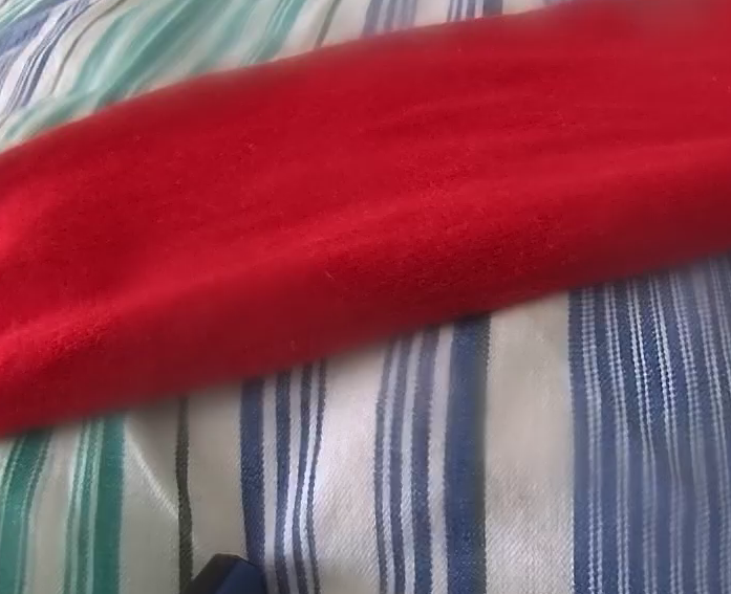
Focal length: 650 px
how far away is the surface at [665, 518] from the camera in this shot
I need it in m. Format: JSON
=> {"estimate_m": 0.080}
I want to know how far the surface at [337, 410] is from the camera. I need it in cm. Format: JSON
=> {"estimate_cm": 10.2}
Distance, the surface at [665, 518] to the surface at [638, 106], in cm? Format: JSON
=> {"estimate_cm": 10.4}
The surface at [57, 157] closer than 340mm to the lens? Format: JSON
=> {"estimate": true}
